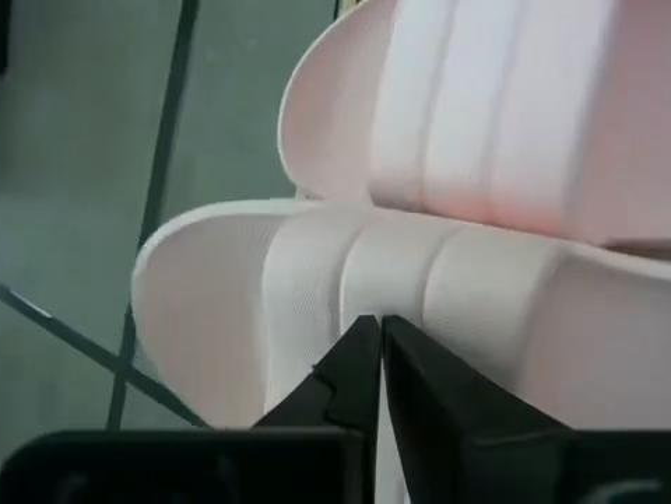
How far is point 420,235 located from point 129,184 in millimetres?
1771

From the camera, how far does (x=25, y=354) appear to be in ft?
6.698

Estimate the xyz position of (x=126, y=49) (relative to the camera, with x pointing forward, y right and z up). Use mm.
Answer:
(1656, -764, 738)

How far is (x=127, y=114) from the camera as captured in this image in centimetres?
167.2

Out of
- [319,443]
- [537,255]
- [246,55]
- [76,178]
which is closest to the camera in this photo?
[319,443]

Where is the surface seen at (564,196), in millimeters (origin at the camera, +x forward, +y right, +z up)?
(125, 64, 15)

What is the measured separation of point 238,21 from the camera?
1.434 m

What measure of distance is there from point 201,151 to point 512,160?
151.6 centimetres

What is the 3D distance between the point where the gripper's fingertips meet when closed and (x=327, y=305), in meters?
0.020

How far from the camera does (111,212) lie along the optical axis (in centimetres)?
174.2

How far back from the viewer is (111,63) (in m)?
1.693

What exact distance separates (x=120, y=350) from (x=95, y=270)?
332 millimetres

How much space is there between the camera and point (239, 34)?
1.434 m

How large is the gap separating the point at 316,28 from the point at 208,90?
0.423 m

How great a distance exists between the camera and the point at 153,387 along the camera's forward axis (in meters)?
1.708

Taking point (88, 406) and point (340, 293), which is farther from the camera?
point (88, 406)

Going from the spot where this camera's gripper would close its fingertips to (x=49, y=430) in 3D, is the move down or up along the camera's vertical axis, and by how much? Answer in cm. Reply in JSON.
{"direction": "down", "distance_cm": 77.2}

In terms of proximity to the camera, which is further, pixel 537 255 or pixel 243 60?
pixel 243 60

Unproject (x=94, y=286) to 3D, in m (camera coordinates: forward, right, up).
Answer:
(1.809, -0.964, -0.137)

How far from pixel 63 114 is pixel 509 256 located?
7.005 ft

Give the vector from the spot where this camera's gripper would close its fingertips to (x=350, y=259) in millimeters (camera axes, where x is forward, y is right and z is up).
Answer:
(12, -8, 18)

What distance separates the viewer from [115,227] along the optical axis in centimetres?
173.7

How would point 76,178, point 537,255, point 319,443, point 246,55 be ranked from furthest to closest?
point 76,178 → point 246,55 → point 537,255 → point 319,443

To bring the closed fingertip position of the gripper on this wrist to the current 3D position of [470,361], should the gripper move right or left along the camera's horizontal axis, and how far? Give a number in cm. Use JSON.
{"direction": "right", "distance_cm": 2.1}

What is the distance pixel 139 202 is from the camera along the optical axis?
65.78 inches

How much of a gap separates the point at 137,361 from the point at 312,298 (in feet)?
5.973

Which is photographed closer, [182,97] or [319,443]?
[319,443]
